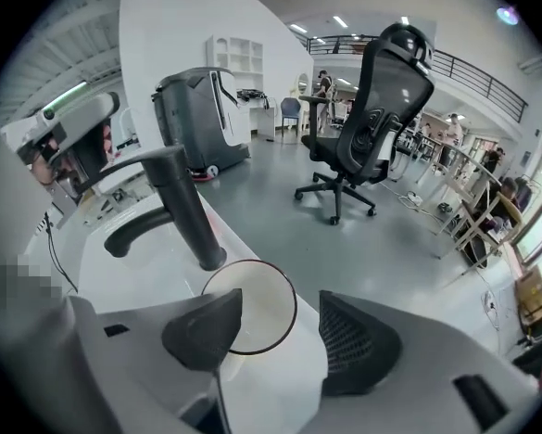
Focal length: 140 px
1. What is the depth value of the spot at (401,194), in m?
1.255 m.
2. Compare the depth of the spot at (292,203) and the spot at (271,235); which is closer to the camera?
The spot at (271,235).
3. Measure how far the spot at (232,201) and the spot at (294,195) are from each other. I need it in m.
0.548 m.
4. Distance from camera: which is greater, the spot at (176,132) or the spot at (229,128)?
The spot at (229,128).
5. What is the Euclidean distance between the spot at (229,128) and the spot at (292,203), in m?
1.080 m.
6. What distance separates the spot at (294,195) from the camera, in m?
1.236 m.
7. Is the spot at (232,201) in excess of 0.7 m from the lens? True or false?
True.
